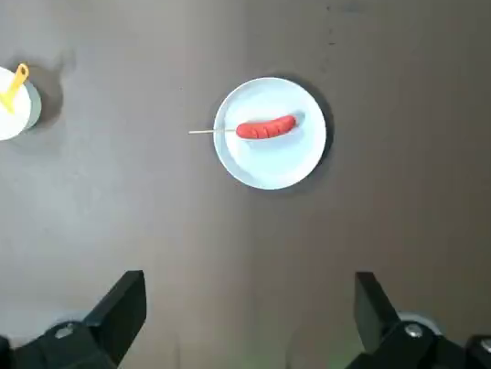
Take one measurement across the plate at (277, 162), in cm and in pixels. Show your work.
Physical size ≈ 18.5 cm
Edges: (269, 77), (269, 189)
Apparent size = 189 - 77 = 112 px
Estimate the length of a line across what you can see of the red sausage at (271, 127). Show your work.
Physical size ≈ 9.6 cm
Edges: (237, 133), (296, 123)
Apparent size = sqrt((296 - 237)^2 + (133 - 123)^2) = 60 px
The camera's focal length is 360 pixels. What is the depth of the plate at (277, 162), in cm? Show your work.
Depth = focal length * physical size / apparent size = 360 * 18.5 / 112 = 59.5 cm
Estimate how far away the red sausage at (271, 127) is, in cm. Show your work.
Depth = focal length * physical size / apparent size = 360 * 9.6 / 60 = 57.6 cm
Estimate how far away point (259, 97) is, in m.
0.58
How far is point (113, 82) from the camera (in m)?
0.60
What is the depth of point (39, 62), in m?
0.60
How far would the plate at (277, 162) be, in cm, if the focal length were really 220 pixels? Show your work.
Depth = focal length * physical size / apparent size = 220 * 18.5 / 112 = 36.3 cm
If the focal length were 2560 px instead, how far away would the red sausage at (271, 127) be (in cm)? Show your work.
Depth = focal length * physical size / apparent size = 2560 * 9.6 / 60 = 409.6 cm
